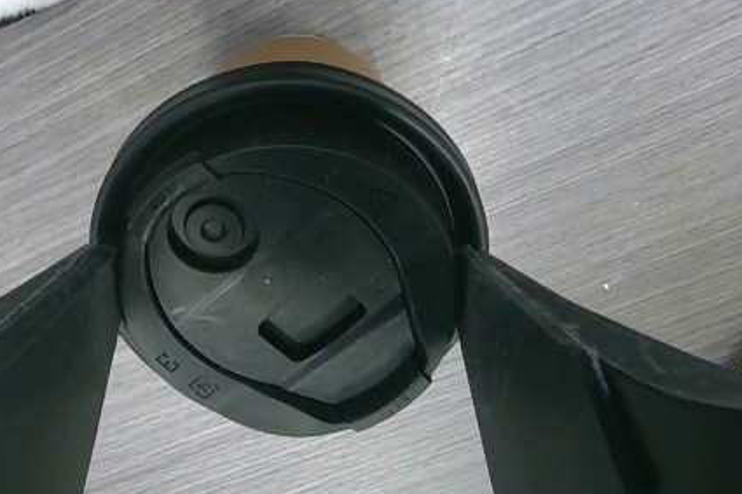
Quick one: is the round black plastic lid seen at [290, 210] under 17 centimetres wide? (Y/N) Y.
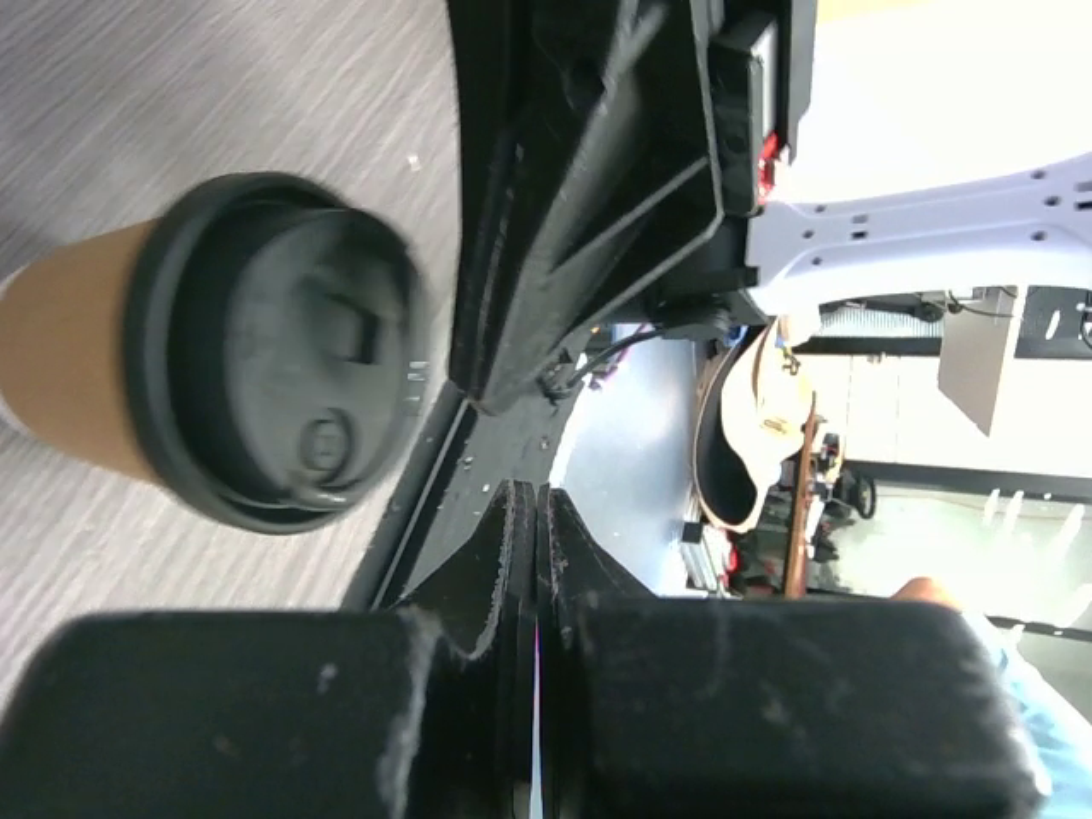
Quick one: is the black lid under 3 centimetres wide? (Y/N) N.
